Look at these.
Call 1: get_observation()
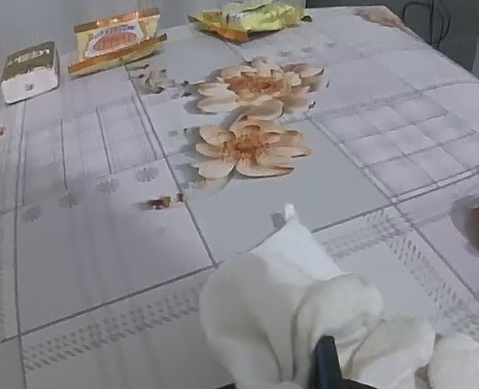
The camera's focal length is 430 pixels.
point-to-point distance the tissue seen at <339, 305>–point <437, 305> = 7.7 centimetres
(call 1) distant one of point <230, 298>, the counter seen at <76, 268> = the counter seen at <76, 268>
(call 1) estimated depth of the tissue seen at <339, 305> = 12.0 centimetres
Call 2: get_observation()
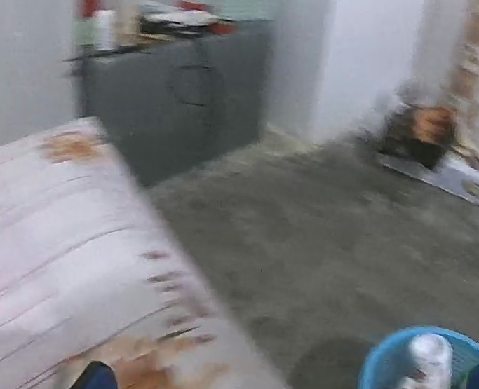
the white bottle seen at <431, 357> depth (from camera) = 56.0 centimetres
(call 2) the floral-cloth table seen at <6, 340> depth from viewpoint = 26.0 centimetres
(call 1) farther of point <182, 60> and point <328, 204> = point <182, 60>
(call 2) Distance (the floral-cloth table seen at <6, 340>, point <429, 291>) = 93.8 centimetres
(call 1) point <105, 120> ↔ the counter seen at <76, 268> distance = 14.3 centimetres
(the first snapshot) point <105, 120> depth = 31.1 centimetres
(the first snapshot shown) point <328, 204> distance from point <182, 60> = 23.0 centimetres
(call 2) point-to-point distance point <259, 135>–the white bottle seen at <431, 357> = 99.6 centimetres
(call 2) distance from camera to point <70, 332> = 27.0 centimetres
